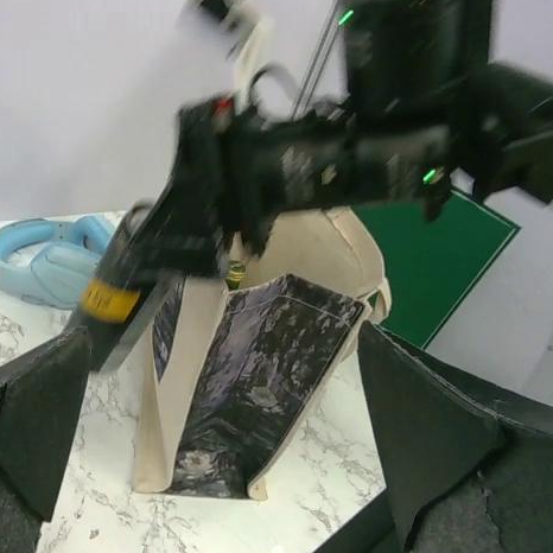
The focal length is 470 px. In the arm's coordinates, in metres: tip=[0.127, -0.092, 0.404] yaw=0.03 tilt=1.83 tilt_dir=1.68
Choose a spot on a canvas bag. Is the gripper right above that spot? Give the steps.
Canvas bag: at (328, 248)
Spot straight below the gripper: below the picture
Offset right in the picture ≈ 0.159 m
Offset up in the picture ≈ 0.330 m
Picture right, in the arm's axes = (cos(yaw), sin(yaw)) = (cos(0.03), sin(0.03)) = (1.000, 0.030)
Picture up, in the arm's axes = (-sin(yaw), cos(yaw)) = (-0.030, 1.000)
Move = offset right · picture right + offset up · picture up = 0.159 · (1.000, 0.030) + 0.330 · (-0.030, 1.000) = (0.149, 0.335) m
Goal = tip + move = (0.127, -0.092) + (0.149, 0.335) = (0.276, 0.243) m
Distance to move = √(0.149² + 0.335²) = 0.367 m
Lined up (within 0.02 m)? 0.367 ≥ 0.02, so no
